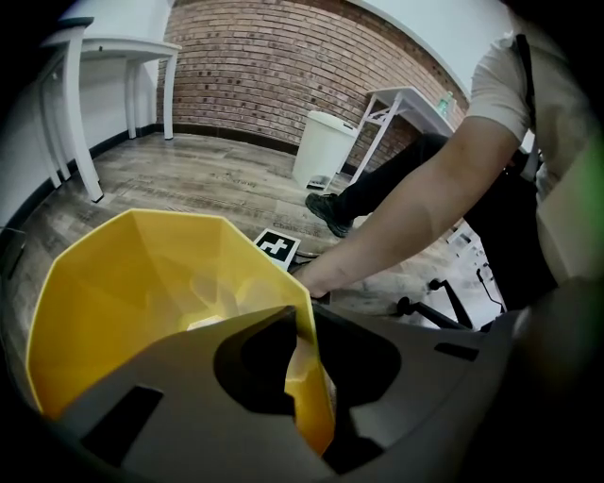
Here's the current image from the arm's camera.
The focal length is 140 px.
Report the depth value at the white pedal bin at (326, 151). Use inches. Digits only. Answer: 25.3
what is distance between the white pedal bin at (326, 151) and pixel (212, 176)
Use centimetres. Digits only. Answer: 58.0
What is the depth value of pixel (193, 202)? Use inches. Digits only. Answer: 18.6
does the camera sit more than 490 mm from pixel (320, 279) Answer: no
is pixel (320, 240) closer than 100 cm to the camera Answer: yes
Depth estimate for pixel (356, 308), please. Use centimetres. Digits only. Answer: 41.0
